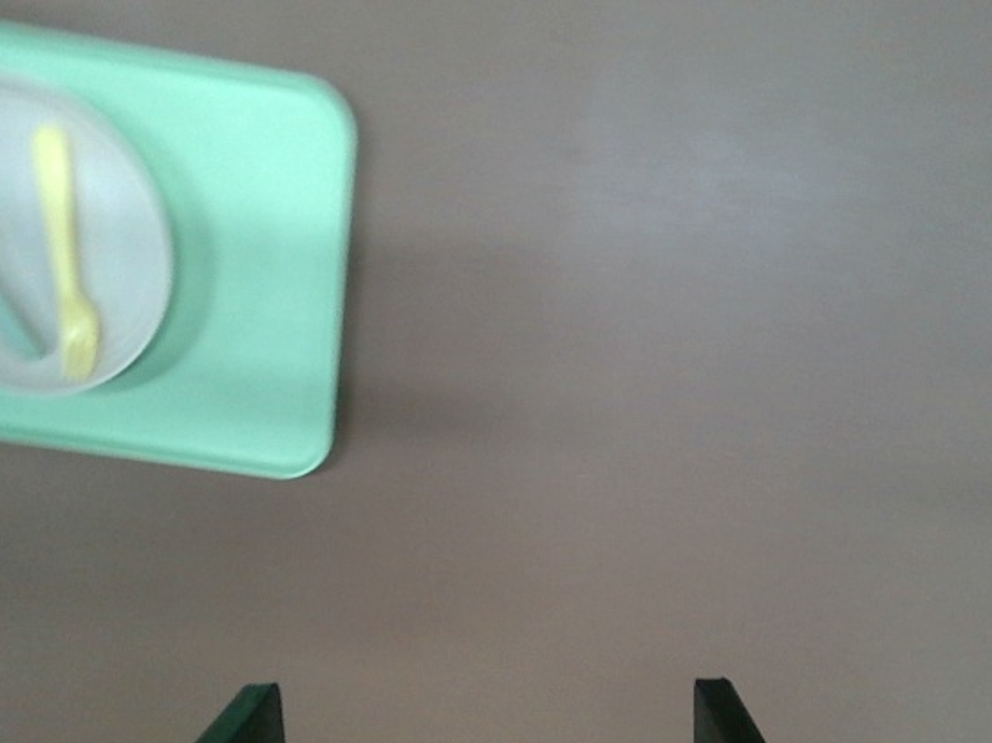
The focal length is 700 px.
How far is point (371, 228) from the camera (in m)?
0.459
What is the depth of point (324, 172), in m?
0.447
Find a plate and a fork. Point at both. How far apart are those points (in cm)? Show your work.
Plate: pixel (125, 272), depth ≈ 46.7 cm
Fork: pixel (65, 272), depth ≈ 46.4 cm
Offset in the image plane ≈ 3.8 cm
Depth offset = 46.7 − 46.4 = 0.3 cm
Straight-line distance = √(offset in the image plane² + depth offset²) = √(3.8² + 0.3²) = 3.8 cm
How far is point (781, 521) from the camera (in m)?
0.518
